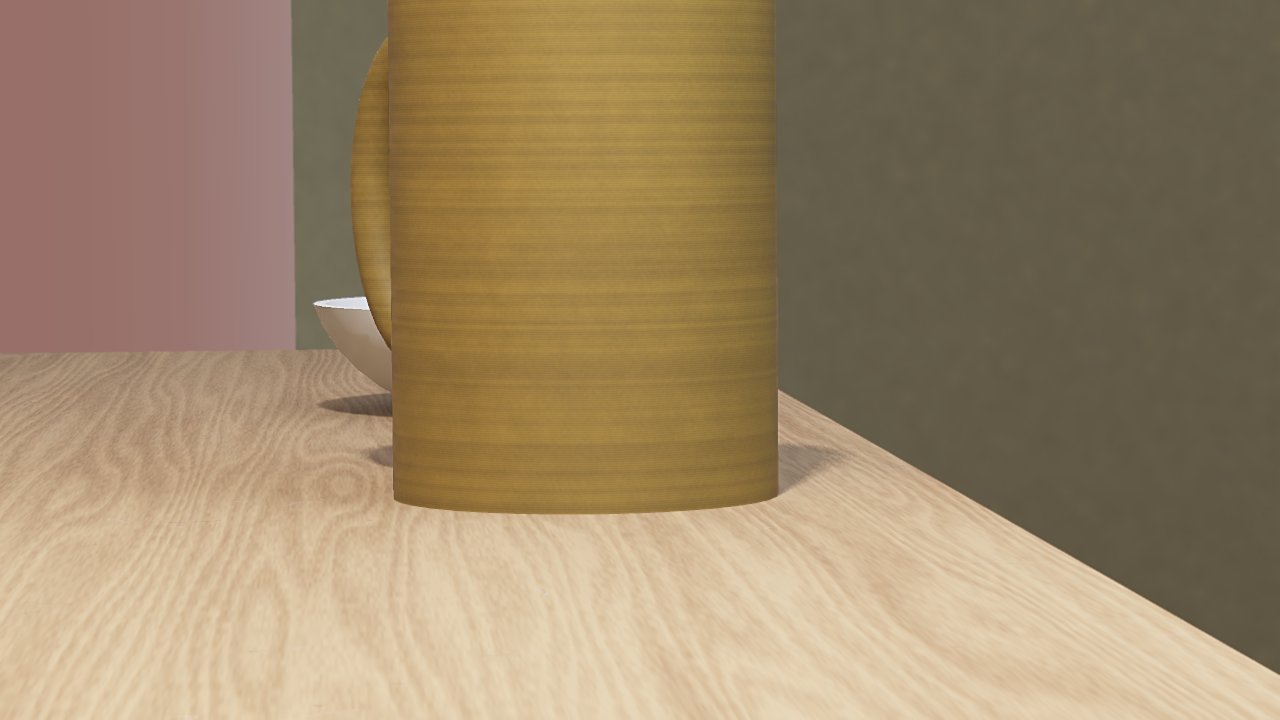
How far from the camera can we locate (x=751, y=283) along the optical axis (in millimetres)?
725

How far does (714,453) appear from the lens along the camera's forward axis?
71.8cm

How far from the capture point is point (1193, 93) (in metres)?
4.597

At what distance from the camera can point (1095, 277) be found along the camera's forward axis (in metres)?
4.743

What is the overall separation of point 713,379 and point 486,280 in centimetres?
4.7

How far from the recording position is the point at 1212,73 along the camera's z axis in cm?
457.1

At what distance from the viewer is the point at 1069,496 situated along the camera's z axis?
15.737 feet

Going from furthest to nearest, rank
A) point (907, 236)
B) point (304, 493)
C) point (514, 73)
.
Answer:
point (907, 236), point (304, 493), point (514, 73)

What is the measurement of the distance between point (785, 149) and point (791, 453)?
172.44 inches

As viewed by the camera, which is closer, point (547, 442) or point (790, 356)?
point (547, 442)

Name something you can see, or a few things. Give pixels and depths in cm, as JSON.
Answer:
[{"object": "mug", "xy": [574, 252], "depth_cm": 70.7}]

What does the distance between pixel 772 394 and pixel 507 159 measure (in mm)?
73

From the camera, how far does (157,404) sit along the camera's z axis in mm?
1011

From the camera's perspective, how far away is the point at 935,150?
16.295ft

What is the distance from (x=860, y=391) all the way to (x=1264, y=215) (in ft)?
2.526

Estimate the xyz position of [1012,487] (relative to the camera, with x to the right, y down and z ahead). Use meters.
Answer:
(0.478, 0.163, 4.878)

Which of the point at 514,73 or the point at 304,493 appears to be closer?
the point at 514,73

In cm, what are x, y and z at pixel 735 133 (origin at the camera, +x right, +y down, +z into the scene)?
(1.8, -4.3, 71.9)
